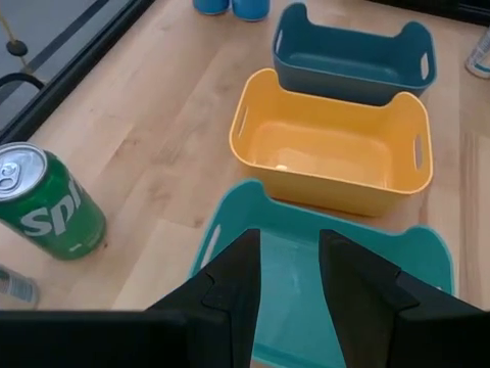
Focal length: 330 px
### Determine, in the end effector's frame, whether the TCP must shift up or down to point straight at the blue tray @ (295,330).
Down.

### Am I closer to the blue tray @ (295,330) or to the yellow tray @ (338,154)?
The blue tray.

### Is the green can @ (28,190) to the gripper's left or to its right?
Left.

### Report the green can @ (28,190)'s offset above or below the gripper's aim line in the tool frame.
Down: 32 mm.

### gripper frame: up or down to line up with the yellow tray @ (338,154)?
Down.

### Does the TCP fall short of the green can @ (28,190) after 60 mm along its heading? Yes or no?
Yes.

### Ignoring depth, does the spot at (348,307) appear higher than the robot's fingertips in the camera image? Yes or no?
No.

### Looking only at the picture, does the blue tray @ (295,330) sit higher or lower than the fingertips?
Lower.

